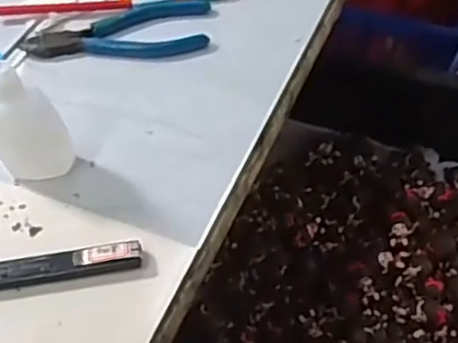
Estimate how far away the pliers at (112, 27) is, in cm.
46.4
